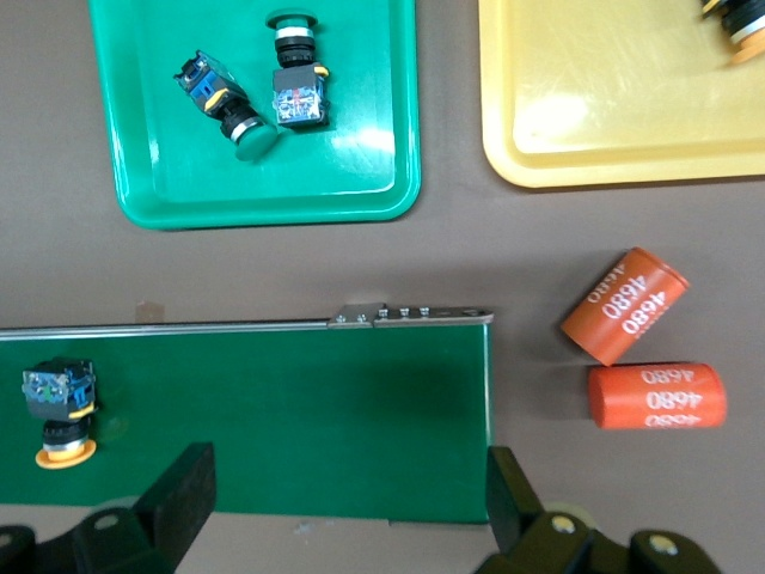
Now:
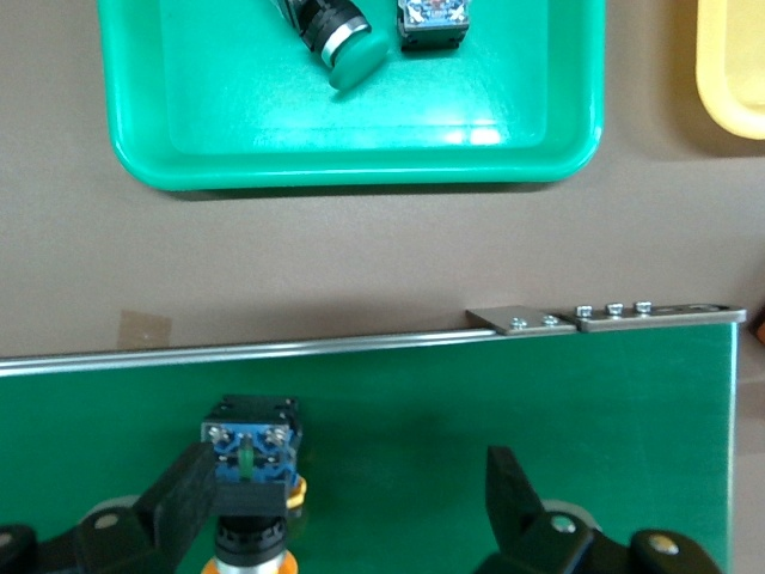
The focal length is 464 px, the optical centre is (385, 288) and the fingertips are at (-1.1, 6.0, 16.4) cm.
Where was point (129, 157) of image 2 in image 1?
[128, 210]
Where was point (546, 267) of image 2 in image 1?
[400, 275]
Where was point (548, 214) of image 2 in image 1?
[399, 238]
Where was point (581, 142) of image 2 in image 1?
[405, 192]
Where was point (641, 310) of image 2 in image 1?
[422, 313]
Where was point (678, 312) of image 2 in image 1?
[449, 316]
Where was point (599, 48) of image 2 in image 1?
[413, 125]
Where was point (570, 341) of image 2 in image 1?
[368, 332]
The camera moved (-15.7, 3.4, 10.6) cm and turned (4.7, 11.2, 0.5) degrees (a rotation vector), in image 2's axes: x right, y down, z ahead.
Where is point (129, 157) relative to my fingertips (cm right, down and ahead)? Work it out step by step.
In image 1: (128, 210)
Lens distortion: small
With the camera's turn undone = (128, 210) rotated by (-4.7, -11.2, -0.5) degrees = (-4, 243)
Disparity in x = -4 - 129 = -133 px
Pixels from centre = -4 - 385 = -389 px
Depth = (focal length * move right - pixels from centre * move ahead) / disparity = (464 * (-15.7) - (-389) * 10.6) / (-133) = (-7284.8 - (-4123.4)) / (-133) = -3161.4 / (-133) = 23.8 cm
Right of the camera ~ -13.3 cm
Down from the camera ~ -6.8 cm
From the fingertips = (right, down, depth) - fingertips = (-13.3, -6.8, 23.8) - (-1.1, 6.0, 16.4) = (-12.2, -12.8, 7.4) cm
Would the fingertips close on that exact spot? no
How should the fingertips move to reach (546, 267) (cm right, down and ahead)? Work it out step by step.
In image 1: (400, 275)
Lens distortion: small
With the camera's turn undone = (400, 275) rotated by (-4.7, -11.2, -0.5) degrees = (309, 314)
Disparity in x = 309 - 546 = -237 px
Pixels from centre = 309 - 385 = -76 px
Depth = (focal length * move right - pixels from centre * move ahead) / disparity = (464 * (-15.7) - (-76) * 10.6) / (-237) = (-7284.8 - (-805.6)) / (-237) = -6479.2 / (-237) = 27.3 cm
Right of the camera = (x - centre x) * depth / focal length = (546 - 385) * 27.3 / 464 = 9.5 cm
Down from the camera = (y - centre y) * depth / focal length = (267 - 288) * 27.3 / 464 = -1.2 cm
From the fingertips = (right, down, depth) - fingertips = (9.5, -1.2, 27.3) - (-1.1, 6.0, 16.4) = (10.6, -7.2, 10.9) cm
Would the fingertips close on that exact spot? no
